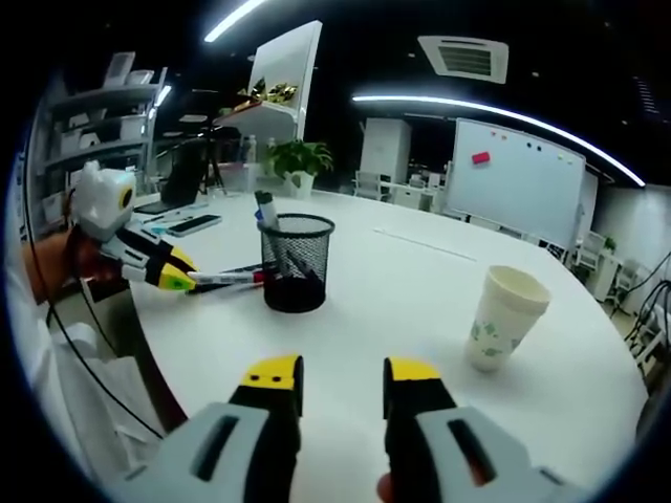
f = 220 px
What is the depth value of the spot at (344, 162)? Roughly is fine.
about 5333mm

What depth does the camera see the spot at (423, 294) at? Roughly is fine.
about 313mm

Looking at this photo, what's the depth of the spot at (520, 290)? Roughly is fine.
about 175mm

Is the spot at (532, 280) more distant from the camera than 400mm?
no

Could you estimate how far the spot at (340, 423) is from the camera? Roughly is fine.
about 124mm

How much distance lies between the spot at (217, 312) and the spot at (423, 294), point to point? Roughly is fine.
about 282mm

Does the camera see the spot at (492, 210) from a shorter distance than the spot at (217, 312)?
no

